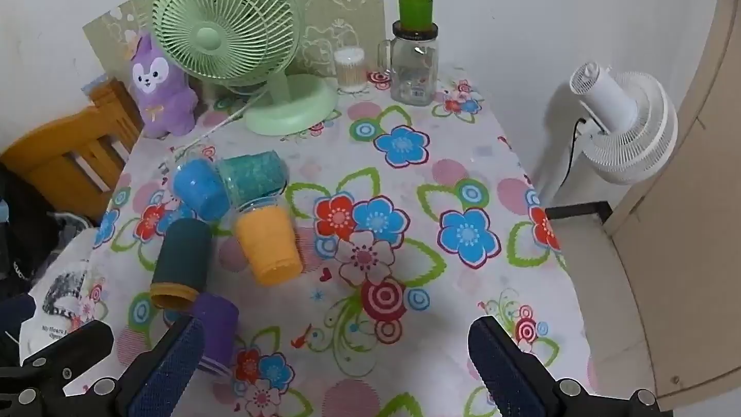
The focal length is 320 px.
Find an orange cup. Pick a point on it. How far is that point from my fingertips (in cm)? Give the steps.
Where the fingertips would meet: pixel (338, 315), depth ≈ 12.9 cm
Orange cup: pixel (265, 232), depth ≈ 33.5 cm
Ahead = object depth − fingertip depth = 33.5 − 12.9 = 20.6 cm
Right of the fingertips ≈ -7.7 cm
Down from the fingertips ≈ -3.2 cm
Total distance = √(ahead² + right² + down²) = √(20.6² + (-7.7)² + (-3.2)²) = 22.2 cm
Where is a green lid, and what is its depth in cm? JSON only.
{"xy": [414, 8], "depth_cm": 37.3}
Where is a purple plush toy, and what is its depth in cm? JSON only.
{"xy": [164, 97], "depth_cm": 49.7}
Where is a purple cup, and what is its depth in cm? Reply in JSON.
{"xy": [216, 313], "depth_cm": 29.5}
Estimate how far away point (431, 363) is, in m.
0.295
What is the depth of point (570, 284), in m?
0.310
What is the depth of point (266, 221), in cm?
33.9
